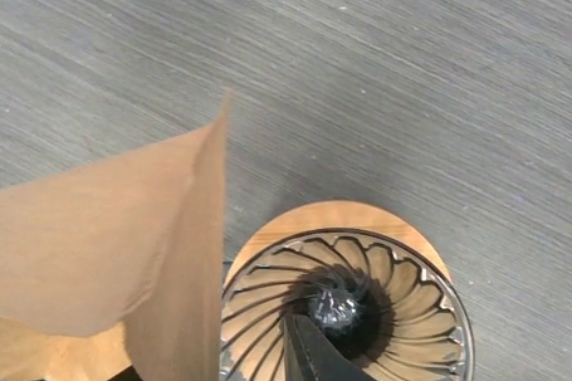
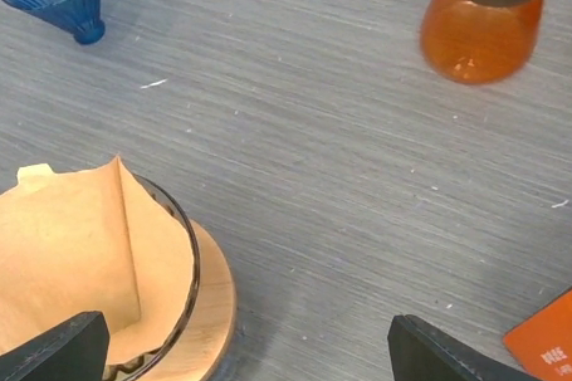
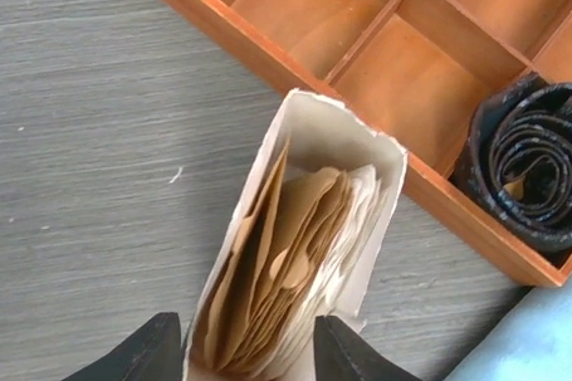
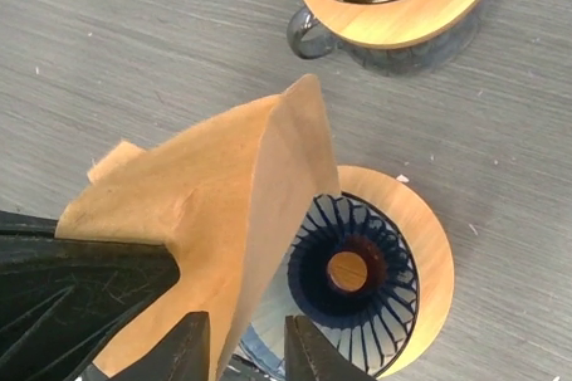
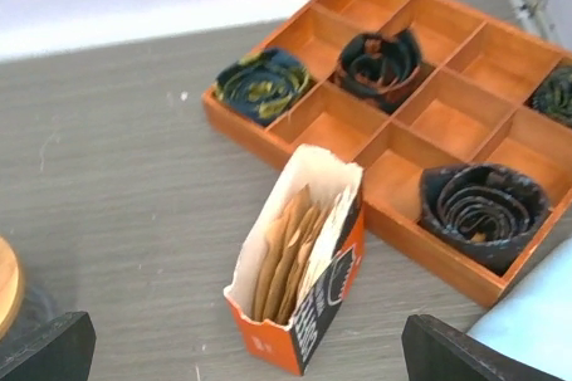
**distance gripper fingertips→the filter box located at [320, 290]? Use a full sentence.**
The filter box located at [320, 290] sits 26.0 centimeters from the gripper's fingertips.

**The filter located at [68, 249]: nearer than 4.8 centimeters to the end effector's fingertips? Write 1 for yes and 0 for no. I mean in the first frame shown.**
0

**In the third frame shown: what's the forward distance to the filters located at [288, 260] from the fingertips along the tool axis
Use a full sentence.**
Projected onto the approach axis, the distance from the fingertips to the filters located at [288, 260] comes to 7.1 centimeters.

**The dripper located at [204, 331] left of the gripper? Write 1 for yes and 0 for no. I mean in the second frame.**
1

